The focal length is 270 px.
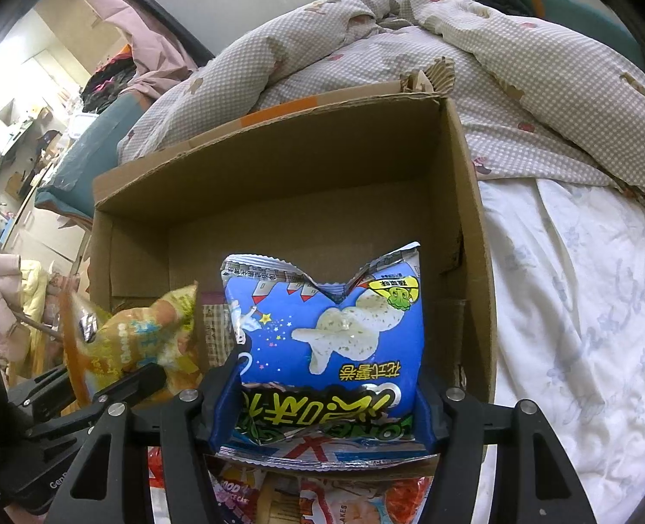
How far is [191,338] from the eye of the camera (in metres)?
0.153

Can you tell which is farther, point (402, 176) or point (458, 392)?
point (402, 176)

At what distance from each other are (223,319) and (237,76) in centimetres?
32.6

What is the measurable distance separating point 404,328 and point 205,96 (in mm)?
389

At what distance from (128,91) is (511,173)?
94.3cm

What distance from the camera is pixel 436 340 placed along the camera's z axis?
0.175 meters

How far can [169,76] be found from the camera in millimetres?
645

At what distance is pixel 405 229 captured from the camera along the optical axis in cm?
19.9

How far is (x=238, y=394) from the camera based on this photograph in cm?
8.4

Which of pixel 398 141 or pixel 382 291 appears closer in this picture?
pixel 382 291

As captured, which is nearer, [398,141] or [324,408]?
[324,408]

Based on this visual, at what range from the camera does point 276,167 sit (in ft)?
0.562

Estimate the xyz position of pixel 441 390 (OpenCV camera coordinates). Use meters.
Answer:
(0.042, 0.044, 0.078)

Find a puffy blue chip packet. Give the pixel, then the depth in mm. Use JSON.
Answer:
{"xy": [331, 334], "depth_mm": 89}

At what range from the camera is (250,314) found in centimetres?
9.6

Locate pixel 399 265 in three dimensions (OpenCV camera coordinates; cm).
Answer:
(3.2, 0.1, 10.8)

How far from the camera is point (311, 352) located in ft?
0.285

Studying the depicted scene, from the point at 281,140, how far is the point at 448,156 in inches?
3.58
